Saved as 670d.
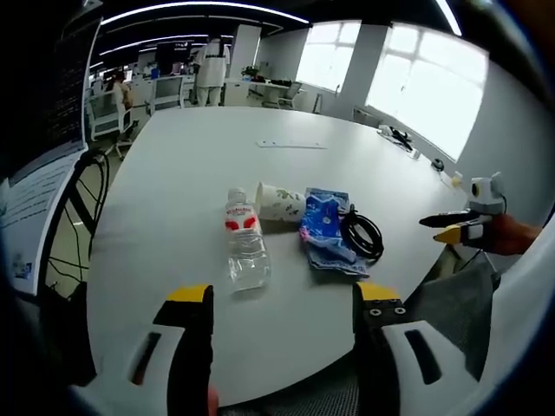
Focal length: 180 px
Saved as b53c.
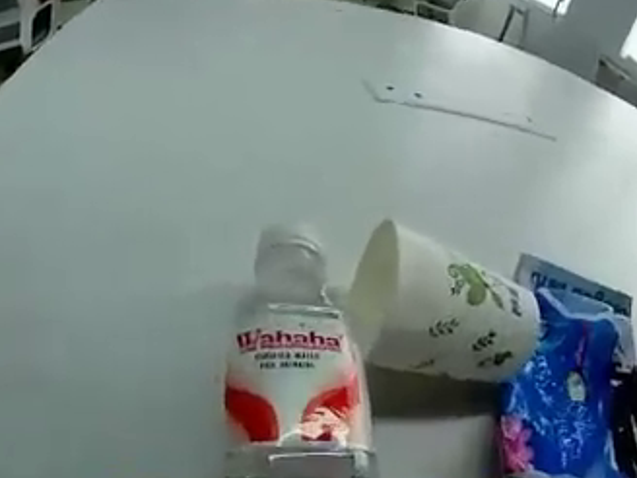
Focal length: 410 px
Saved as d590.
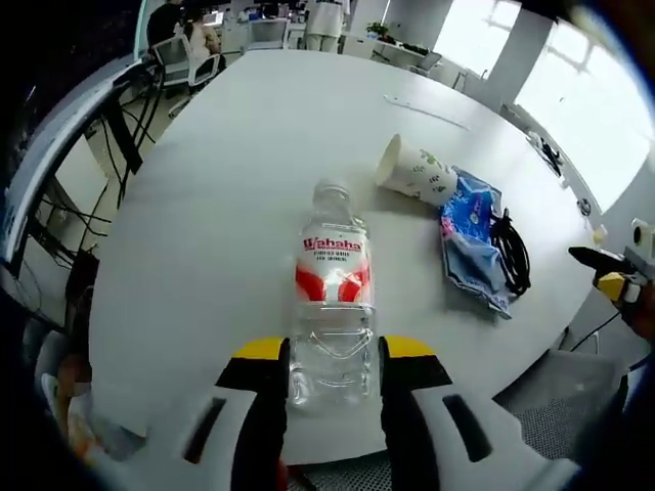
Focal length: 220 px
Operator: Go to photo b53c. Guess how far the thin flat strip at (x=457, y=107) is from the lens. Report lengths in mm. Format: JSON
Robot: {"result_mm": 477}
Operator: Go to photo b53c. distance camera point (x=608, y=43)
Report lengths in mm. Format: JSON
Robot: {"result_mm": 2150}
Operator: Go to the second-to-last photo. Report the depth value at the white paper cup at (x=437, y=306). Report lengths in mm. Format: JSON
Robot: {"result_mm": 156}
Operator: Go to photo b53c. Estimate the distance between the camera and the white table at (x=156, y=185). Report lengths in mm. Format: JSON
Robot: {"result_mm": 267}
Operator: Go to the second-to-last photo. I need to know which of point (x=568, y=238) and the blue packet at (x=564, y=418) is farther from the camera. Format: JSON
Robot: {"result": "point (x=568, y=238)"}
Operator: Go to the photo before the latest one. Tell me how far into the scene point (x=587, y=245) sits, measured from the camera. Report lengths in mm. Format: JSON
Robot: {"result_mm": 326}
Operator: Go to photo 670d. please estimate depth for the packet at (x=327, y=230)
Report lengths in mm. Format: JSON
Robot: {"result_mm": 323}
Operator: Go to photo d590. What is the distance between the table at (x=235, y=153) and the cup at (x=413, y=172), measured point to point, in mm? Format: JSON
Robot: {"result_mm": 213}
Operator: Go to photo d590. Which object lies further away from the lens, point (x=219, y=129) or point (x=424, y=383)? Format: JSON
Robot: {"result": "point (x=219, y=129)"}
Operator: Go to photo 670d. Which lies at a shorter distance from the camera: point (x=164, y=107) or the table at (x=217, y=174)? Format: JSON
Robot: {"result": "table at (x=217, y=174)"}
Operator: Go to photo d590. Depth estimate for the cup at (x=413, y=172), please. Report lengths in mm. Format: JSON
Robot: {"result_mm": 197}
